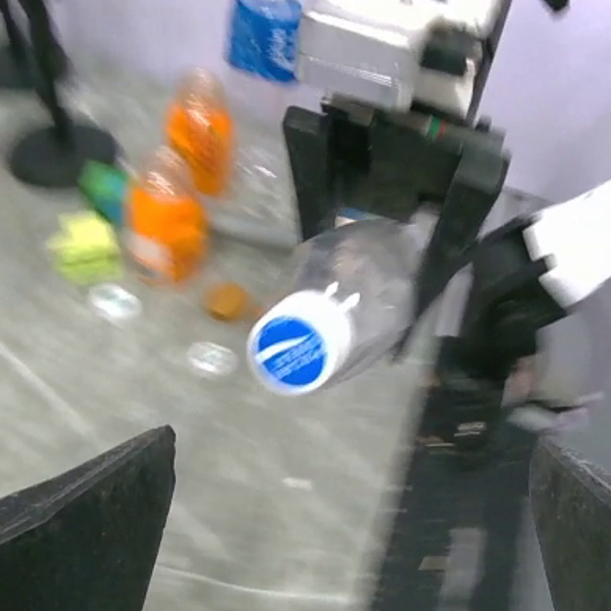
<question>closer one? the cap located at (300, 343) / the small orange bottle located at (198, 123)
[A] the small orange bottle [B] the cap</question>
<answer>B</answer>
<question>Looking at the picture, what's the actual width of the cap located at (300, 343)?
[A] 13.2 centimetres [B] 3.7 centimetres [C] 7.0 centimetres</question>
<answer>B</answer>
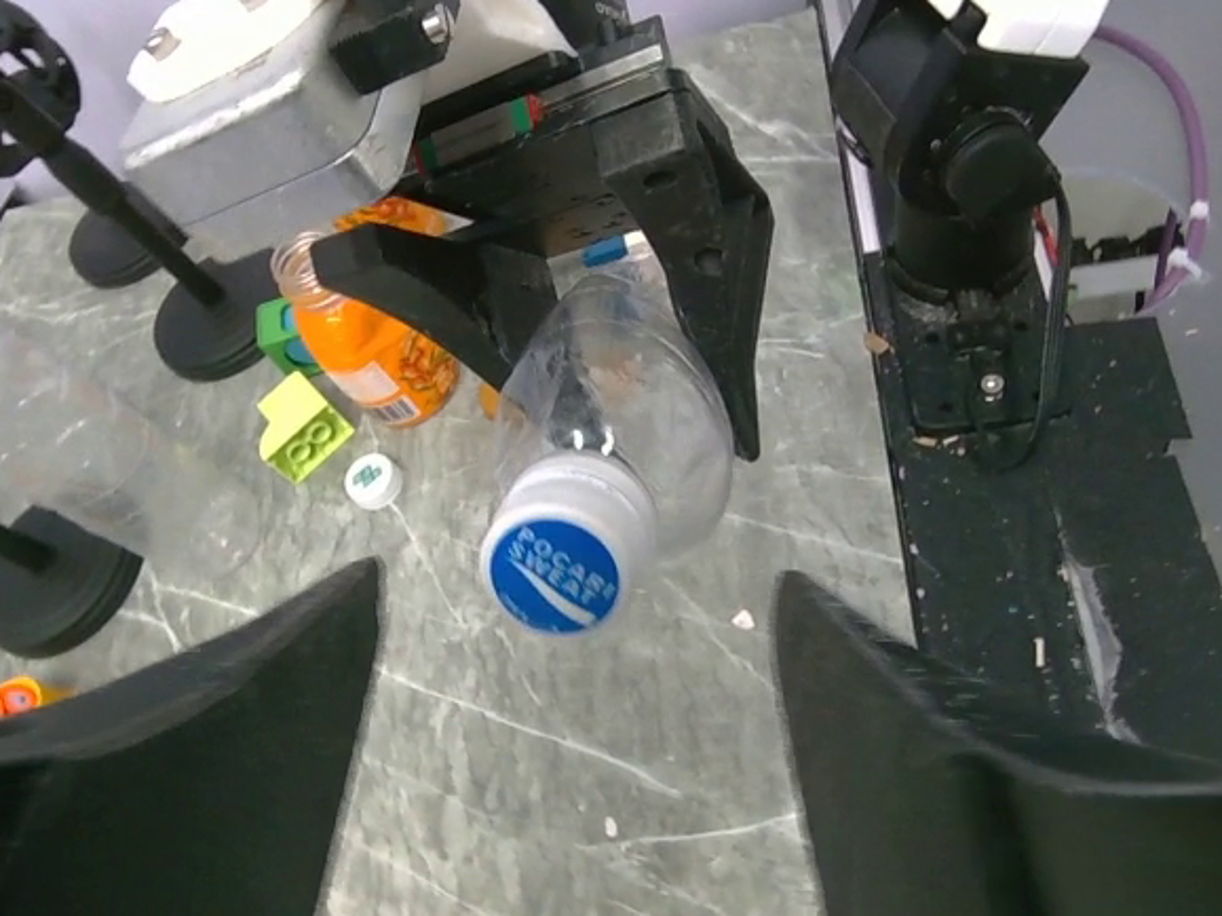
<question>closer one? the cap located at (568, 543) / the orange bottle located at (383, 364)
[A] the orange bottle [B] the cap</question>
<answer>B</answer>
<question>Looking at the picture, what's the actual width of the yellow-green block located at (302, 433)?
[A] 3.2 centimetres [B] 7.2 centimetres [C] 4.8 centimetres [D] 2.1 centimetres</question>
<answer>C</answer>
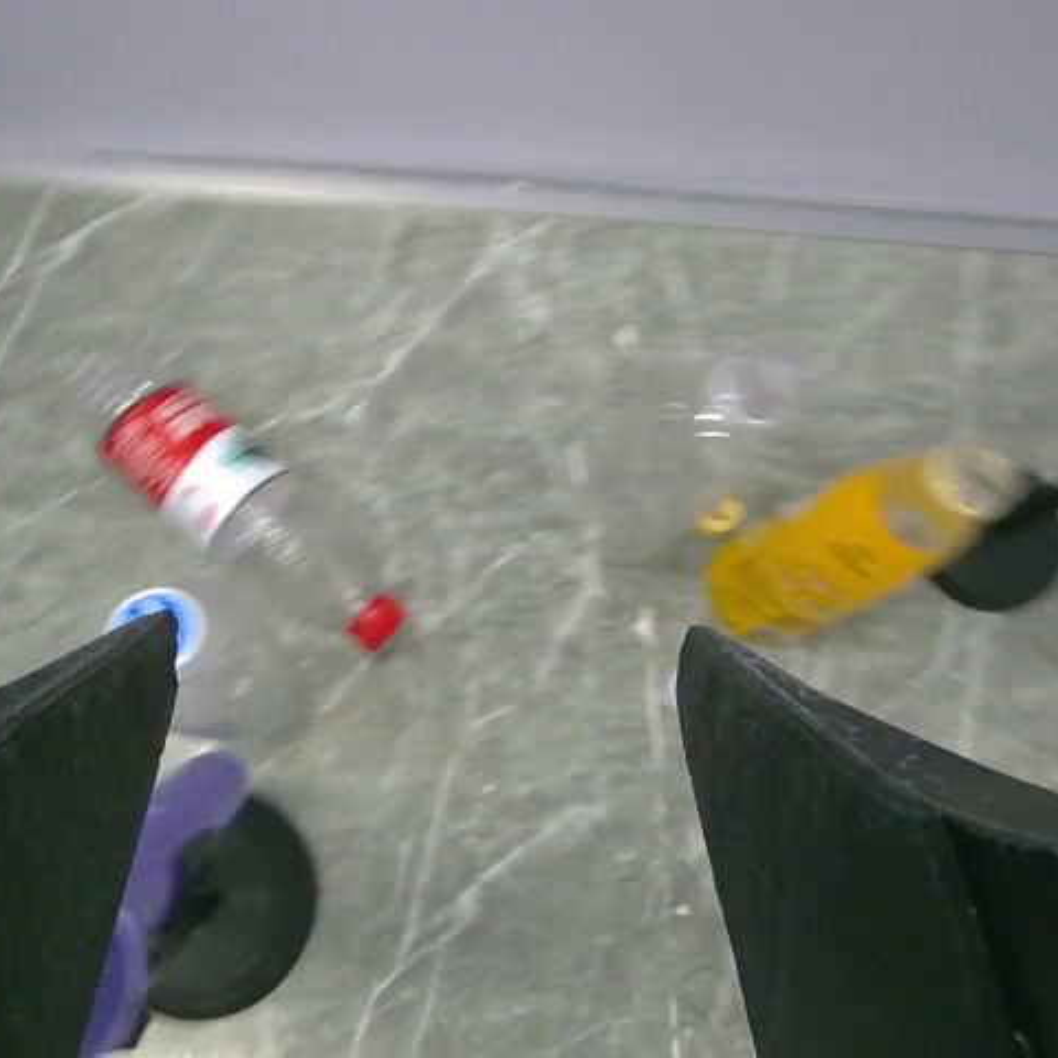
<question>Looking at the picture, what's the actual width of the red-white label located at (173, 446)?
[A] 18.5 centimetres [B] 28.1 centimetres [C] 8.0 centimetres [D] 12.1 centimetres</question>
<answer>C</answer>
